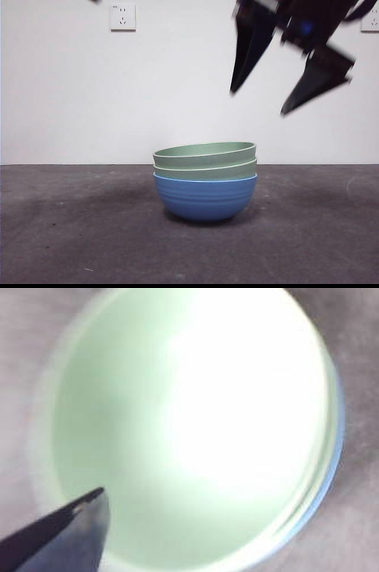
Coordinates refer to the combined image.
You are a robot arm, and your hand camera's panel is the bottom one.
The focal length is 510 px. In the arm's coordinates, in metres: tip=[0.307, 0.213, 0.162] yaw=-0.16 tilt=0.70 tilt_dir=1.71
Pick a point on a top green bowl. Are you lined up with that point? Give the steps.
Top green bowl: pixel (192, 416)
Spot straight below the gripper: (328, 529)
Error right in the image: about -0.075 m
Error up in the image: about 0.063 m
Image right, in the arm's axes = (cos(yaw), sin(yaw)) = (cos(-0.16), sin(-0.16)) = (0.987, -0.159)
Image up, in the arm's axes = (-sin(yaw), cos(yaw)) = (0.159, 0.987)
Move = error right * image right + error up * image up = -0.075 * (0.987, -0.159) + 0.063 * (0.159, 0.987) = (-0.064, 0.074) m
Goal = tip + move = (0.307, 0.213) + (-0.064, 0.074) = (0.243, 0.287) m
Distance to move = sqrt((-0.064)^2 + 0.074^2) = 0.098 m
Lined up (within 0.02 m)? 0.098 >= 0.02, so no
